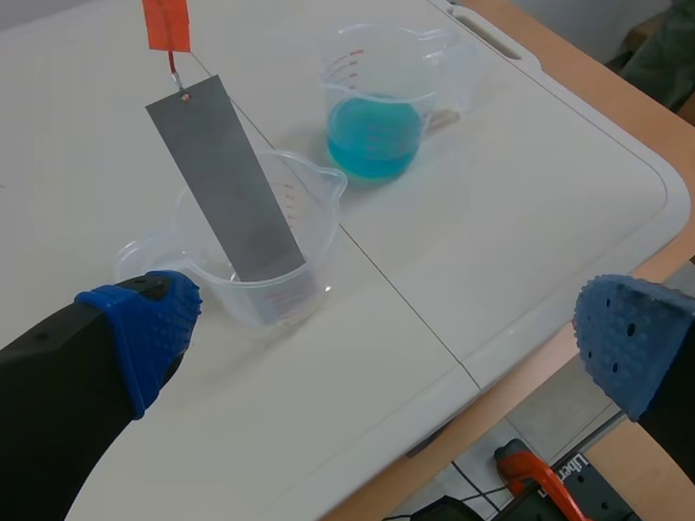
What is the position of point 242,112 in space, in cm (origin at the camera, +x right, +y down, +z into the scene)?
(-9.5, -13.3, 43.4)

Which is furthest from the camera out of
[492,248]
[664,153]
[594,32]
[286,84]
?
[594,32]

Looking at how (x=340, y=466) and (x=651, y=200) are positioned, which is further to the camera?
(x=651, y=200)

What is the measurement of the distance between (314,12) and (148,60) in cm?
17.9

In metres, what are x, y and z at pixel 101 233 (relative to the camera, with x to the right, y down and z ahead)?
(-0.187, -0.020, 0.360)

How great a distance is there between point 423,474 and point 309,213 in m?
0.332

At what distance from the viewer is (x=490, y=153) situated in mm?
414

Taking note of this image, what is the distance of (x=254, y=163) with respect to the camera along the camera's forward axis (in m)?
0.290

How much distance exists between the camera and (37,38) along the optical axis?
48.2 centimetres

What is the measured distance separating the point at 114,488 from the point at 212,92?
23.3 centimetres

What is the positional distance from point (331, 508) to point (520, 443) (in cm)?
100.0

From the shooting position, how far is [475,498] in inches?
41.18

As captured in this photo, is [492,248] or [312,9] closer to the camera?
[492,248]

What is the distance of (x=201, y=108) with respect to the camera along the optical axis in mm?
269

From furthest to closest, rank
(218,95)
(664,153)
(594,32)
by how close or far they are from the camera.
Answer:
(594,32) → (664,153) → (218,95)

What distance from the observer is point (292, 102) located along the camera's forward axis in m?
0.442

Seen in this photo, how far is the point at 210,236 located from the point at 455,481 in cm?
97.9

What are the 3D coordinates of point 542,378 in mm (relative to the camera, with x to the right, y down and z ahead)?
(224, 136, 544)

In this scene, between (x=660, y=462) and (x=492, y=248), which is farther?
(x=660, y=462)

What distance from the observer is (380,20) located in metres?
0.513

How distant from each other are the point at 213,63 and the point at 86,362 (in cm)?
45.0

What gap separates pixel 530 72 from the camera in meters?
0.473

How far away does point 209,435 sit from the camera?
0.933 feet
